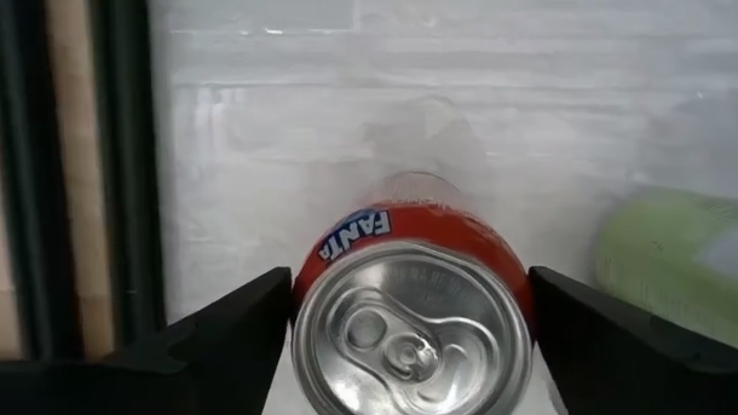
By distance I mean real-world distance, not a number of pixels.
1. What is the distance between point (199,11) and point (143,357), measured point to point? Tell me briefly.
Around 189 mm.
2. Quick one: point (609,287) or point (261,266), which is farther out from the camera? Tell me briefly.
Probably point (261,266).
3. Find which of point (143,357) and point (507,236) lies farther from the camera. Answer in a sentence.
Point (507,236) lies farther out.
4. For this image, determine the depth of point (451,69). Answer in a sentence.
Point (451,69) sits about 197 mm away.
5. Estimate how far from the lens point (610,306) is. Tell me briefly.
Around 78 mm.
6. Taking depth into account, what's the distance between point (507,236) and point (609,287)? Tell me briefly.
About 53 mm, straight-line.
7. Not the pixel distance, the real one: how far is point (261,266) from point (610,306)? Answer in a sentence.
It's about 178 mm.
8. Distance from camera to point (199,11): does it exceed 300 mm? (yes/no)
no
